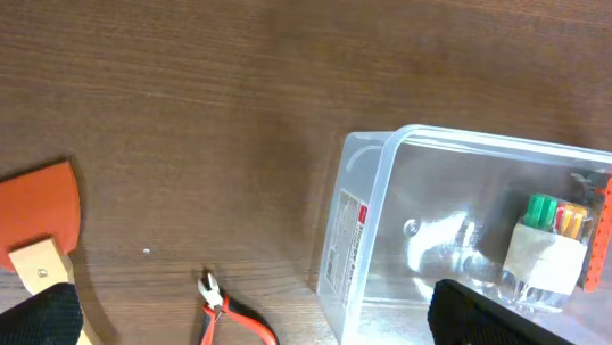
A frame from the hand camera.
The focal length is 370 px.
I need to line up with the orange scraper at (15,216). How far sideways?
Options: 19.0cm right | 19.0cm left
19.0cm left
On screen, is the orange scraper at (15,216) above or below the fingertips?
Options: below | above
above
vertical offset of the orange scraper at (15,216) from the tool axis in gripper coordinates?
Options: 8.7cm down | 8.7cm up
8.7cm down
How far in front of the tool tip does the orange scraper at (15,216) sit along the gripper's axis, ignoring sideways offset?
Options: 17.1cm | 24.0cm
17.1cm
